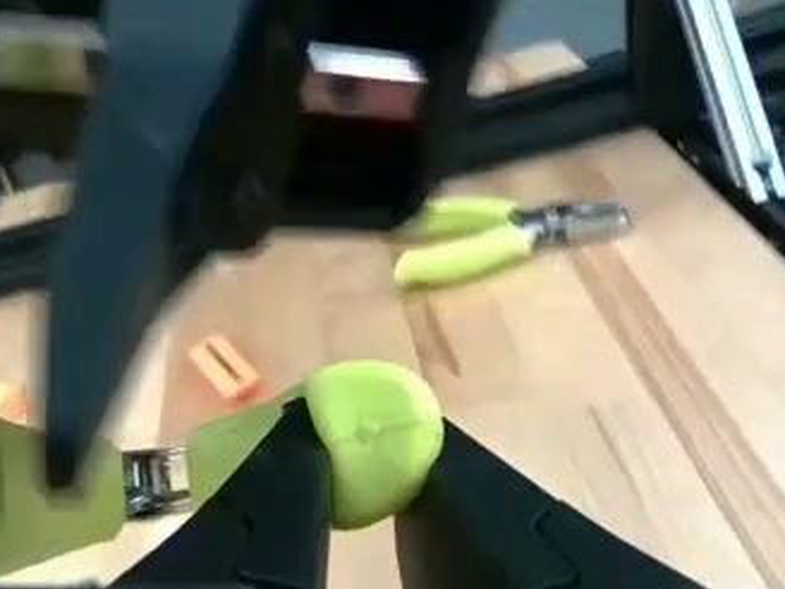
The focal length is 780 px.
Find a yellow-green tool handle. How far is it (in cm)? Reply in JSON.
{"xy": [448, 264], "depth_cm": 44.1}
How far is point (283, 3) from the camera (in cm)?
10.6
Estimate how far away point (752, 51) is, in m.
0.519
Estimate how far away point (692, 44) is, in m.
0.448
